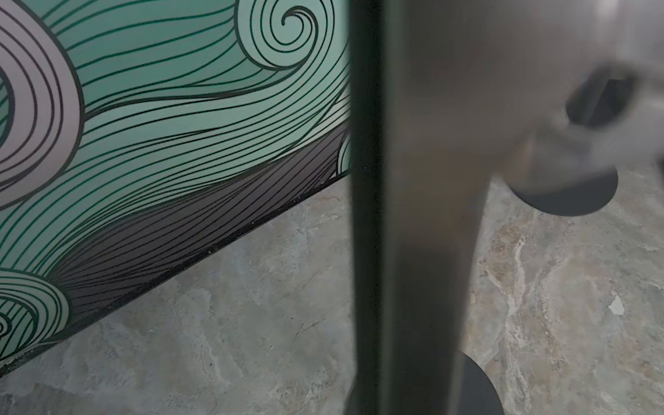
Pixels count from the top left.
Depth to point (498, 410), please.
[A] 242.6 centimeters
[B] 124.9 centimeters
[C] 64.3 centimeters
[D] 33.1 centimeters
D
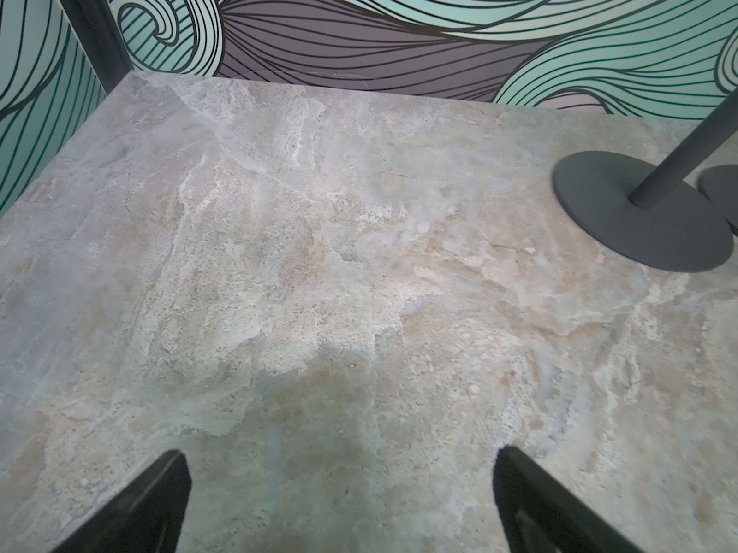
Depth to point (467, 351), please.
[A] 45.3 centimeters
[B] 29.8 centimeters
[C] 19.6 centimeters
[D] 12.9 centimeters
C
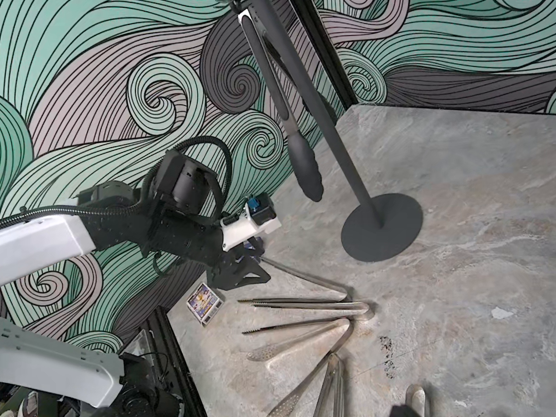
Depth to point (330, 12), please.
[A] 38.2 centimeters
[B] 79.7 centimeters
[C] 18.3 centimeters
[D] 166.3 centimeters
B
